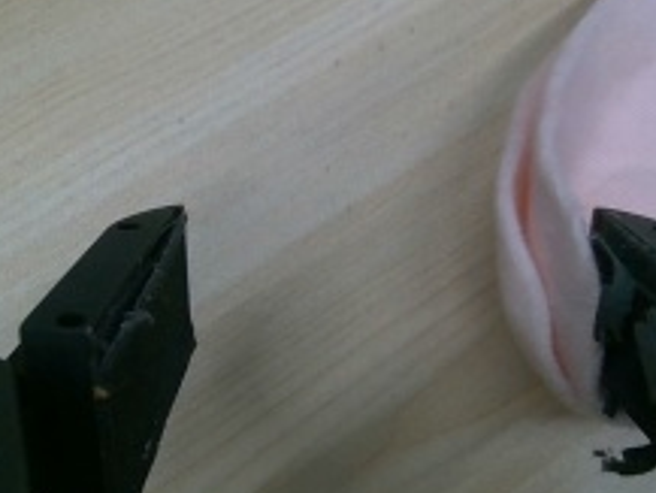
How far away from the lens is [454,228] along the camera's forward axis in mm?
127

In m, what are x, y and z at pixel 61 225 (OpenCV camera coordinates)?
(-0.051, -0.004, 0.127)

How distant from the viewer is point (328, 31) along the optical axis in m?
0.138

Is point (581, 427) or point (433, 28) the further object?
point (433, 28)

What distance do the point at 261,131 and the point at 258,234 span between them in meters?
0.022

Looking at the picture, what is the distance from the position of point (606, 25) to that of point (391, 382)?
84 mm

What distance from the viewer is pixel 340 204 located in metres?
0.128

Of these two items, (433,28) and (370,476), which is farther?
(433,28)

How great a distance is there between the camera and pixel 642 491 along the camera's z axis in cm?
11.4

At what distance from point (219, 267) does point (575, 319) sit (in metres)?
0.064

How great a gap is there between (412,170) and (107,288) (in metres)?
0.072

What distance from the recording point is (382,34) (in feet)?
0.453

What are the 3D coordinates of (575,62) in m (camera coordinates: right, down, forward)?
(0.049, -0.036, 0.128)

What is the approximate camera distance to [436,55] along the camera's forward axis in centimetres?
13.7

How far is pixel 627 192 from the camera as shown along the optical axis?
109mm

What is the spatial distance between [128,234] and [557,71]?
0.292 feet

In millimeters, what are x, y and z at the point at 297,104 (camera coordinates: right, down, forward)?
(-6, -29, 134)

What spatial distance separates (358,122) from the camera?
0.133 m

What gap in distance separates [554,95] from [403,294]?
0.046 m

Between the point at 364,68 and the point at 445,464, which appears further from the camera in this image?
the point at 364,68

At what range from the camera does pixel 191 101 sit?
0.438 feet
